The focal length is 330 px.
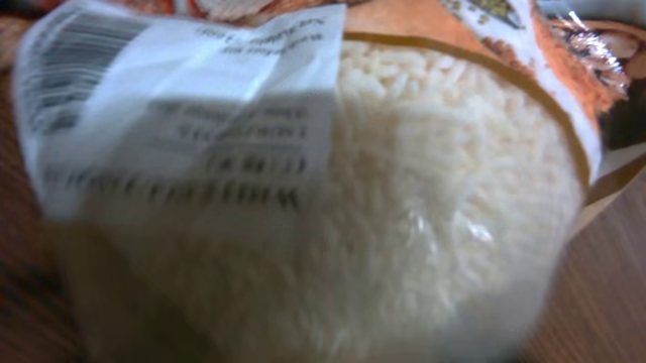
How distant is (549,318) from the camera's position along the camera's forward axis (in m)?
0.12

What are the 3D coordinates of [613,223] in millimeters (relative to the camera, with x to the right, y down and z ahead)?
(93, 14, 103)

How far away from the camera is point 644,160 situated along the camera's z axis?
0.10 metres

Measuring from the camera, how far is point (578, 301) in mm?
114

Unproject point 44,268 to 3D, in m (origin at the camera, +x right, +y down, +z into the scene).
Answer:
(-0.085, 0.027, 0.100)

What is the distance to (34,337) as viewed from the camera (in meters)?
0.11

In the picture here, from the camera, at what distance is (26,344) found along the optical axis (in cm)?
11.0

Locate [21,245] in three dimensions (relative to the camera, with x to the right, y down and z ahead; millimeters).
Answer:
(-89, 19, 97)

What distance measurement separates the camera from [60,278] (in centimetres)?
10.1

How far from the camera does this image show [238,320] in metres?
0.06

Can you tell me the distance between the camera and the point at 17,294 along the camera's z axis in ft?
0.34

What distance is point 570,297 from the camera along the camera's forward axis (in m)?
0.11
